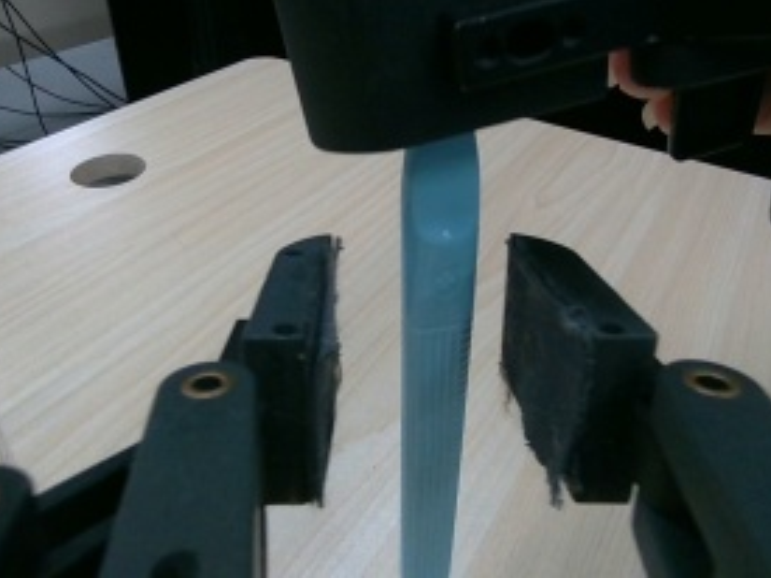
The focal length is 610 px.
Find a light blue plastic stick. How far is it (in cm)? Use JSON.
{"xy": [441, 175], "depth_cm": 9.3}
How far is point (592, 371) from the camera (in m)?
0.085
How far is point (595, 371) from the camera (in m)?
0.085
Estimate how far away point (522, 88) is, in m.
0.067
